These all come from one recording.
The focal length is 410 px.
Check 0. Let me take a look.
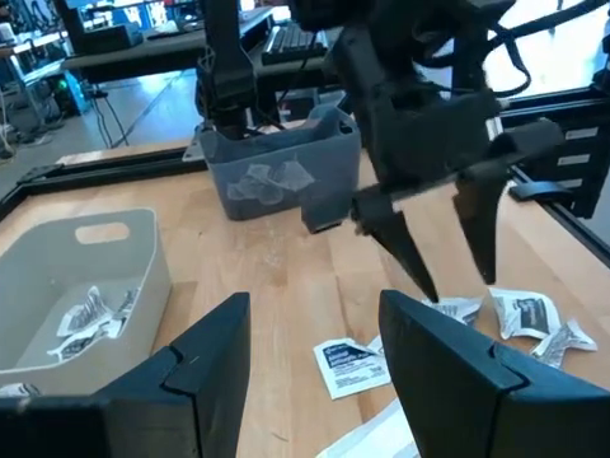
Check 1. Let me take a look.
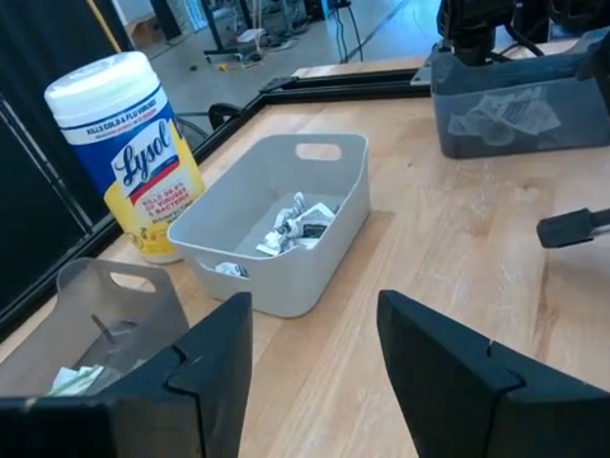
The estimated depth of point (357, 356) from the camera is 0.320 m.
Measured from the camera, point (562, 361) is 0.282 m away.
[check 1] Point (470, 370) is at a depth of 0.067 m.
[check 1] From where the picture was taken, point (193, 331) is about 0.079 m away.
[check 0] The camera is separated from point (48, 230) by 0.399 m.
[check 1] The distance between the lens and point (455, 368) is 0.071 m.
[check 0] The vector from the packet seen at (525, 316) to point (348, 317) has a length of 0.135 m.
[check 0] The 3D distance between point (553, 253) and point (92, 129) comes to 4.140 m.
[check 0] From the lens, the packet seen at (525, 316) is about 0.326 m away.
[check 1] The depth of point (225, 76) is 3.834 m.
